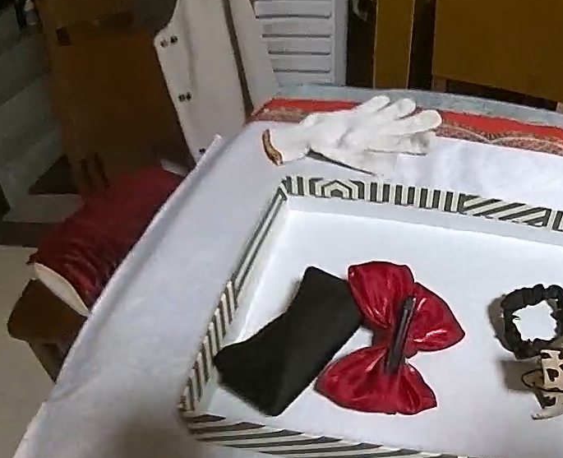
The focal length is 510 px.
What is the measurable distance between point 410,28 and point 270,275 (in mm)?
854

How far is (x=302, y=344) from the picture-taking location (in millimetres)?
297

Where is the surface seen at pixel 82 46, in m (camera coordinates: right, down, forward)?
(-0.445, -0.411, 0.998)

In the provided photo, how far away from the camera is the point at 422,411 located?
0.917 feet

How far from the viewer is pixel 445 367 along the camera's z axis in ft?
0.992

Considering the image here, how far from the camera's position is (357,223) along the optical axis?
42.2 cm

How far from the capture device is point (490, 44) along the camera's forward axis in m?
0.938

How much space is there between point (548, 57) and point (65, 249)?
1053 mm

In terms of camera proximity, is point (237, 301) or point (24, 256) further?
point (24, 256)

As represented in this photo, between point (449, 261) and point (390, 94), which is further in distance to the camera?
point (390, 94)

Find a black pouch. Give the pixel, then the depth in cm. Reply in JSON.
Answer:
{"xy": [289, 344], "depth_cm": 29.7}

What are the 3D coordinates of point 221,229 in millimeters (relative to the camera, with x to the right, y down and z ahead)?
(-53, -1, 443)

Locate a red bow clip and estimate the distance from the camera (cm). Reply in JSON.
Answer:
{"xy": [392, 344], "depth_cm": 29.6}

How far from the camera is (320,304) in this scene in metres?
0.317

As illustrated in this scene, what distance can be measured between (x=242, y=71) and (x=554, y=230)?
78.0cm

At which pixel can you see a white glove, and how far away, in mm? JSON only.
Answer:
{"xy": [363, 135], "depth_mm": 532}

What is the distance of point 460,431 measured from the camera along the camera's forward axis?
266mm

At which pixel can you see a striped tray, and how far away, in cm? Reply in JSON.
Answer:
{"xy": [454, 201], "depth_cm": 39.1}

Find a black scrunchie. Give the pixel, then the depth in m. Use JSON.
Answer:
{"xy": [540, 316], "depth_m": 0.326}

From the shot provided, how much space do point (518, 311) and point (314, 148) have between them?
265 mm

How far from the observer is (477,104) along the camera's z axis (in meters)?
0.606

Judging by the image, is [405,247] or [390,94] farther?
[390,94]
